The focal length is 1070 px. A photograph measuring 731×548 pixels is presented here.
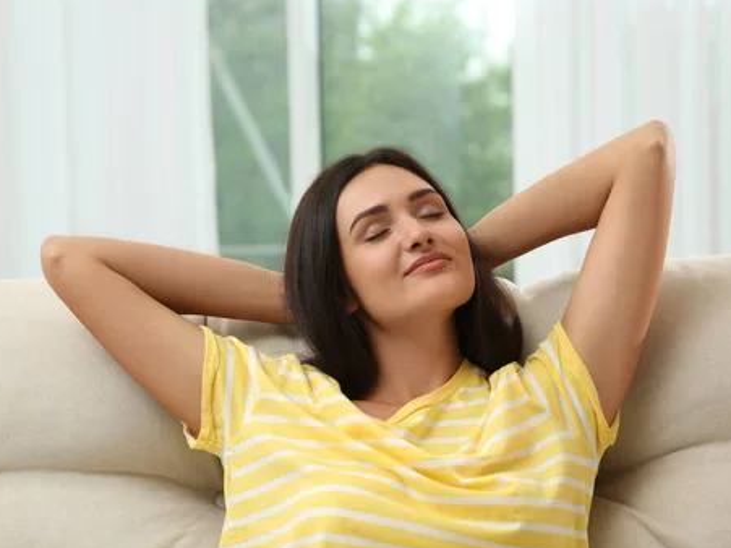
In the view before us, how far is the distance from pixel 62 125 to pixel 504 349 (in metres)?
3.07

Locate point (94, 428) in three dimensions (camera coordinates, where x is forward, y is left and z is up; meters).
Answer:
(1.43, 0.36, -0.21)

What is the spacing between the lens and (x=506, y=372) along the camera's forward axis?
1392 millimetres

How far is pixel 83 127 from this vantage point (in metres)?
4.15

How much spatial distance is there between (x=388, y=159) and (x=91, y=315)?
46 centimetres

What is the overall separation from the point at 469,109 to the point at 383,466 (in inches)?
122

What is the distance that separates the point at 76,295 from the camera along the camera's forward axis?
142 cm

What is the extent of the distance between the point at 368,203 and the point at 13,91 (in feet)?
10.4

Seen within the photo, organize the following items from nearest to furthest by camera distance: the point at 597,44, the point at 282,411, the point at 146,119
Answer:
the point at 282,411 → the point at 597,44 → the point at 146,119

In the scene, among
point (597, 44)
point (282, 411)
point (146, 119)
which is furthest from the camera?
point (146, 119)

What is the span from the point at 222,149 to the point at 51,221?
2.51ft

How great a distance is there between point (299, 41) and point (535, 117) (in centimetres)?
114

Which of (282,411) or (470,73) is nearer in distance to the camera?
(282,411)

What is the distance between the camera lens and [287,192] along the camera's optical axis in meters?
4.46

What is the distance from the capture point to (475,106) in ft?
13.8

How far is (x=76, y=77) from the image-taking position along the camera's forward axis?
13.6ft

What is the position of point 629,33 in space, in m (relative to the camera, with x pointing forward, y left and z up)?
(3.44, -0.84, 0.77)

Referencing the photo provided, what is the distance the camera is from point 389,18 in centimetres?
429

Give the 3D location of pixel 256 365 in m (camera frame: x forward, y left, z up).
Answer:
(1.39, 0.14, -0.12)

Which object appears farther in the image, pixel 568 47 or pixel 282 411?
pixel 568 47

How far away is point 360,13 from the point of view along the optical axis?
14.1ft

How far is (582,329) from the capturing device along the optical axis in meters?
1.35
